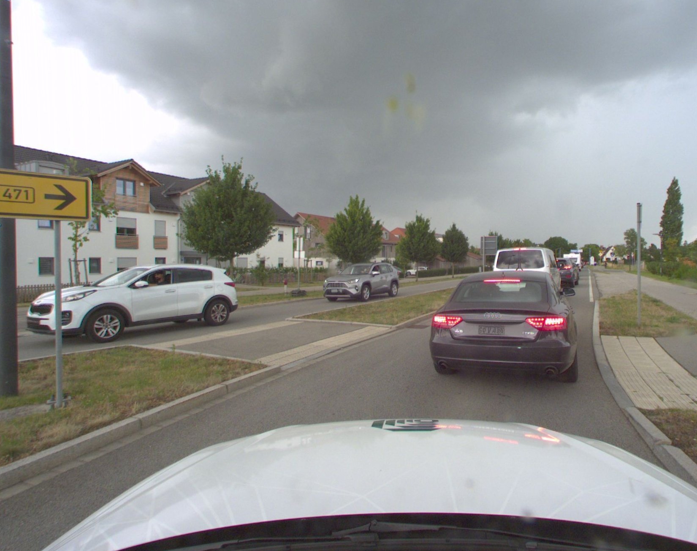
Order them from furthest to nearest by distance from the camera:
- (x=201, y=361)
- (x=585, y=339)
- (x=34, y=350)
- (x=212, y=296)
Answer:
(x=212, y=296), (x=34, y=350), (x=585, y=339), (x=201, y=361)

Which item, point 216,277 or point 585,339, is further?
point 216,277

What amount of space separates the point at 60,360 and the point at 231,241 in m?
13.5

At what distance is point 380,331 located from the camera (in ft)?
30.9

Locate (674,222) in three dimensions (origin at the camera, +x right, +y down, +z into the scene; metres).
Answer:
(54.24, -8.62, 61.49)

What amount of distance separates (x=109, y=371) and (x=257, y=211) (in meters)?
15.4

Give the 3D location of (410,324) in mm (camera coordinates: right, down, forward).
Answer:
(1633, 1236, 10406)

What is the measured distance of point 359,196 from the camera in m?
31.3

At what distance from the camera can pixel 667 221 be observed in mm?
62431

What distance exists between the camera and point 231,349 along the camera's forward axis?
7.81 m

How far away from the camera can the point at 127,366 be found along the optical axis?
21.8 ft

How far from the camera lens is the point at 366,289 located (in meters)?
17.4

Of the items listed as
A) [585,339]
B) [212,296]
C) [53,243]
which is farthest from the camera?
[53,243]

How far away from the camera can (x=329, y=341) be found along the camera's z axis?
27.5 feet

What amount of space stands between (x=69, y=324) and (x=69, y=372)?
291 cm

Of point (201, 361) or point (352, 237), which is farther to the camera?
point (352, 237)

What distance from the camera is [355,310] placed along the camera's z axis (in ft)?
43.1

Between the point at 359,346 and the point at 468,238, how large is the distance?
46460mm

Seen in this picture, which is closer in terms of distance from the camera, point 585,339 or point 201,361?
point 201,361

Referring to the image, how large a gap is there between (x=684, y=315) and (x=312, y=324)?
9.41 metres

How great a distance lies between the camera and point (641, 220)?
26.0 feet

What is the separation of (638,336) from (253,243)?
57.2ft

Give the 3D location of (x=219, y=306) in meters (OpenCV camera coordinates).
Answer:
(-3.36, 0.81, 11.49)
